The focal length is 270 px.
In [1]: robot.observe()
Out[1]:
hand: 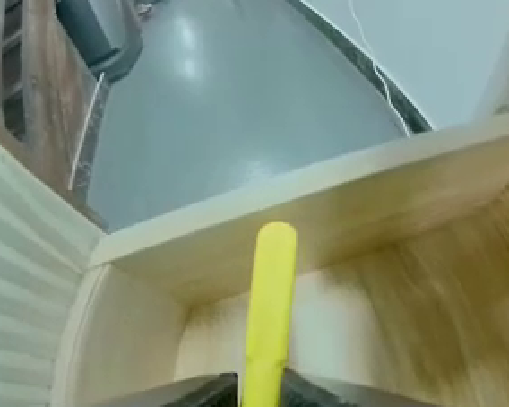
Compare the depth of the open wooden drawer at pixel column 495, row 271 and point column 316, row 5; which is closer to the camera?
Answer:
the open wooden drawer at pixel column 495, row 271
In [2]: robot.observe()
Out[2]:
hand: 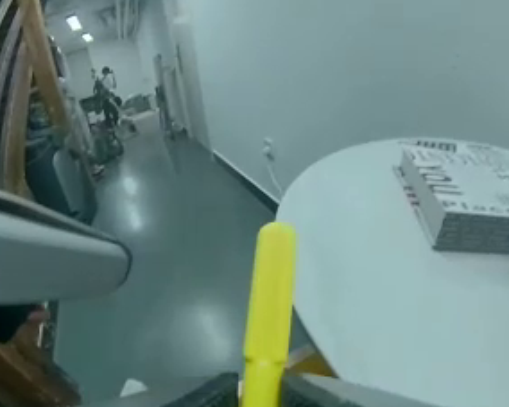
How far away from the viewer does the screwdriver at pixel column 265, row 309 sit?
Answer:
10.6 cm
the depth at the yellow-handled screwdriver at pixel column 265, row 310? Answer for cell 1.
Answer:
10.7 cm
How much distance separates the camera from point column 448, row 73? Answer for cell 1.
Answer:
66.7 cm
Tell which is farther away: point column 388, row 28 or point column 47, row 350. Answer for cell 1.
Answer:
point column 388, row 28
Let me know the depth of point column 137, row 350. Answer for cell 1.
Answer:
13.1 cm
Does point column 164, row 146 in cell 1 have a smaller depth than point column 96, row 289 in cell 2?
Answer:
nope
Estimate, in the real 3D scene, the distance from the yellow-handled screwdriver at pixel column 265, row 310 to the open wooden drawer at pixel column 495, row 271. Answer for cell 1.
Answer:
18.4 cm
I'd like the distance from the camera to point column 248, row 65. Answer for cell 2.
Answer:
144.8 cm
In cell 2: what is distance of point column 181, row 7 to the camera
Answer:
227.5 cm
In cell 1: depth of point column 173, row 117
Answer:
125.1 cm
